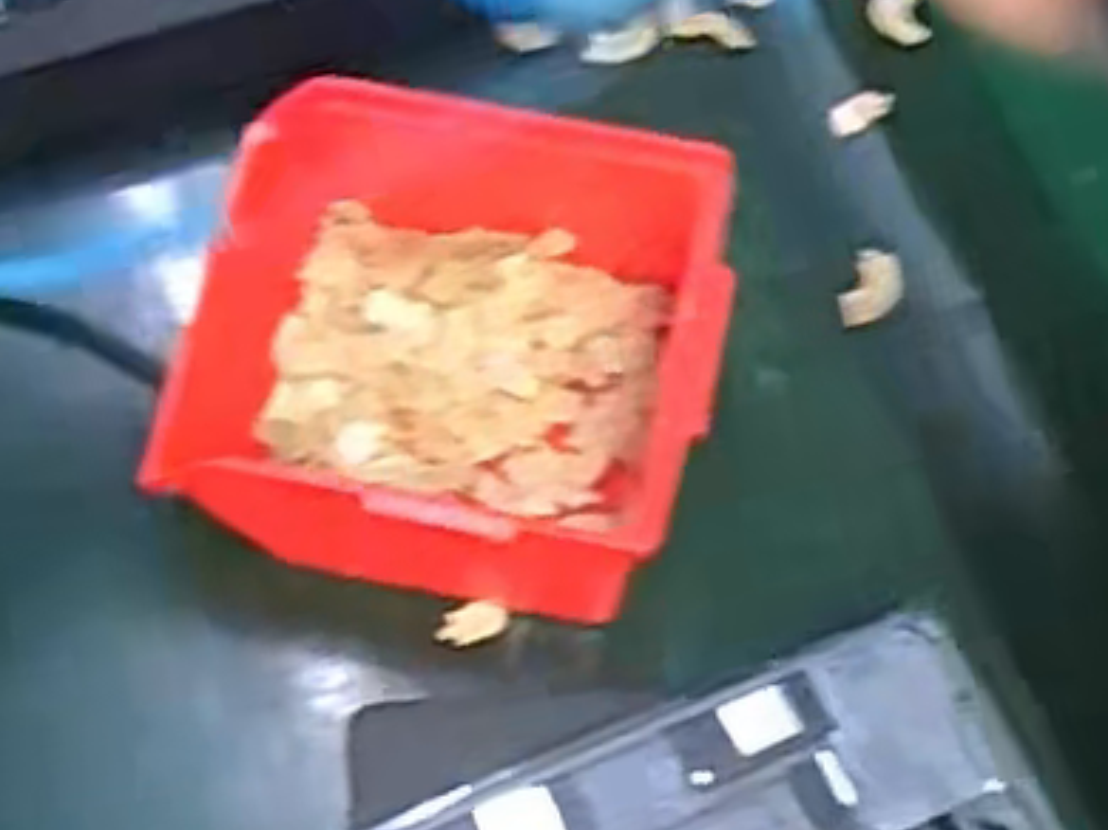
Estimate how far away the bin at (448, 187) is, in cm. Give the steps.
Edge pixels: (194, 297), (716, 401)
Real span ≈ 14.8 cm
Apparent span = √((716 - 194)² + (401 - 297)²) = 532 px
Focal length ≈ 1750 px
Distance from the camera = focal length × real span / apparent span = 1750 × 14.8 / 532 = 48.7 cm
